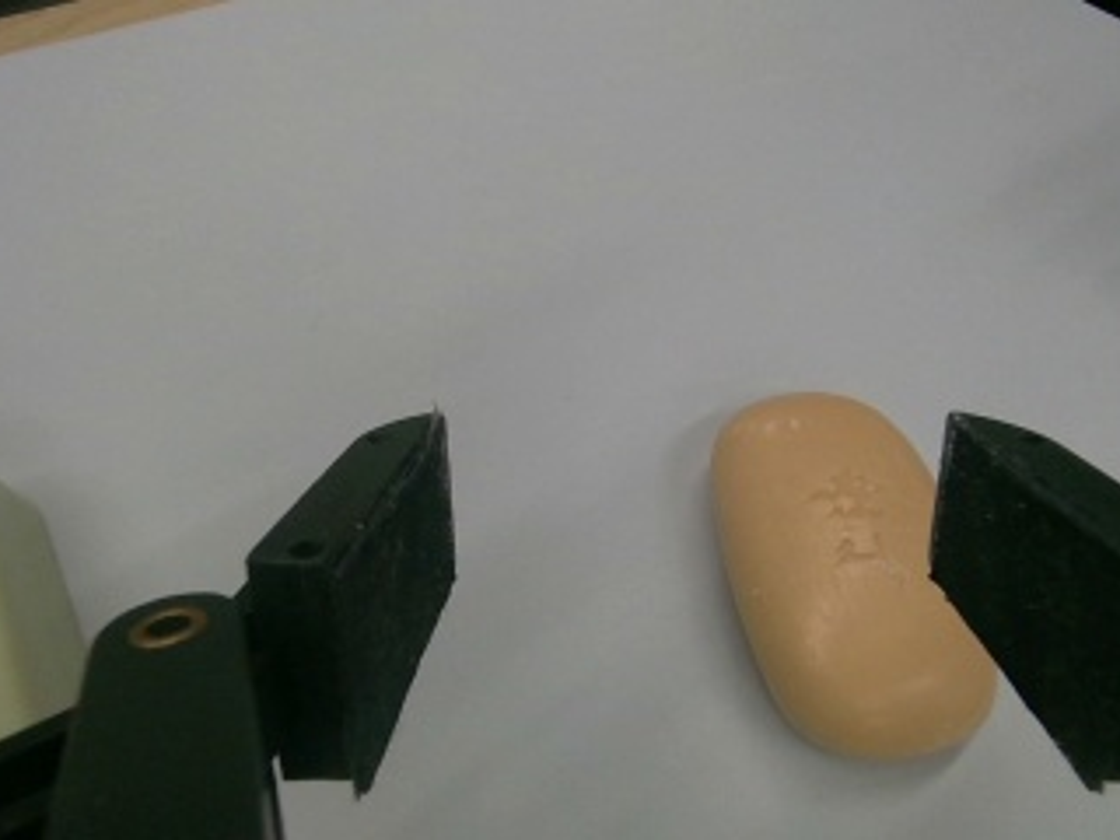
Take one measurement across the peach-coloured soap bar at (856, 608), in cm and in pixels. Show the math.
True size: about 8.5 cm
Edge pixels: (787, 397), (903, 753)
Apparent size = sqrt((903 - 787)^2 + (753 - 397)^2) = 374 px
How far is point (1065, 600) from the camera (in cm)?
7.4
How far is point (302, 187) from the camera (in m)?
0.26
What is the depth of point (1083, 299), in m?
0.26
